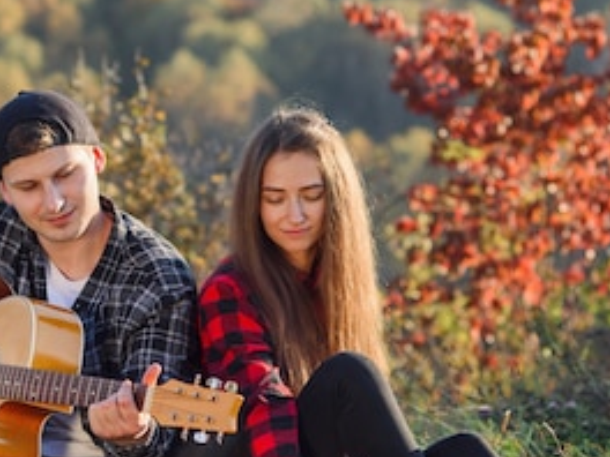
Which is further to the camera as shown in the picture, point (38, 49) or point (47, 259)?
point (38, 49)

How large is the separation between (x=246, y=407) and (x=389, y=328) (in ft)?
19.4

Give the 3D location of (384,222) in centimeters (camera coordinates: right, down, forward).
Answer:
(56, -4, 1342)

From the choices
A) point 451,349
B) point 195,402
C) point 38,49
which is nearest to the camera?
point 195,402

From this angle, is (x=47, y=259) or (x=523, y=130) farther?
(x=523, y=130)

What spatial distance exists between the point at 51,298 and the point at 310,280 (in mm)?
613

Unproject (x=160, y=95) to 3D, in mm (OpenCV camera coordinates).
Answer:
(-871, -803, 11305)

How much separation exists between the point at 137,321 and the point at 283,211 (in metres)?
0.43

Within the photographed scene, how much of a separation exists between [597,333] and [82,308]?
271cm

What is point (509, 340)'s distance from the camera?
9530 mm

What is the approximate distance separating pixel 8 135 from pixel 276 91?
31.9m

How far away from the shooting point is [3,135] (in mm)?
4208

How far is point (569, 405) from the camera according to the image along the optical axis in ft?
18.5

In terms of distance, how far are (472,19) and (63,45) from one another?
93.0 feet

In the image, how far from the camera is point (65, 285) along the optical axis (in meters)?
4.39

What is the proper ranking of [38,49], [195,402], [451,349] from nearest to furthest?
1. [195,402]
2. [451,349]
3. [38,49]

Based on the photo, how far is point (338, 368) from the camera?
4020 mm

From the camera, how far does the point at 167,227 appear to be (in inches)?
430

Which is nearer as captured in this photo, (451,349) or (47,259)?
(47,259)

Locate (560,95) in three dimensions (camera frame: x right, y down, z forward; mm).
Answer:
(1291, -674, 9661)

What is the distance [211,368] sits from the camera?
13.9 feet

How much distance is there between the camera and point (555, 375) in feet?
20.0

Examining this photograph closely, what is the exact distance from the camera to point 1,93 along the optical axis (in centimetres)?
3305
